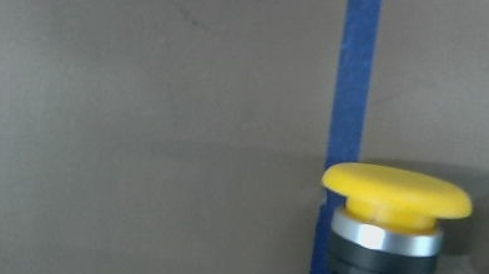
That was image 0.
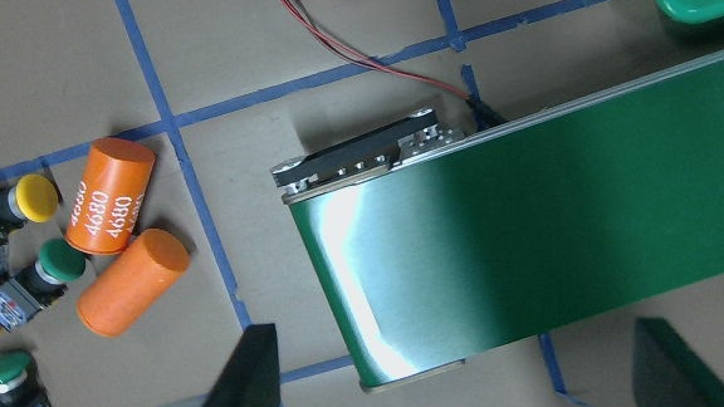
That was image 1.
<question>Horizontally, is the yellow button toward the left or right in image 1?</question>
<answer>left</answer>
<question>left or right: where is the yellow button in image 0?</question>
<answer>right</answer>
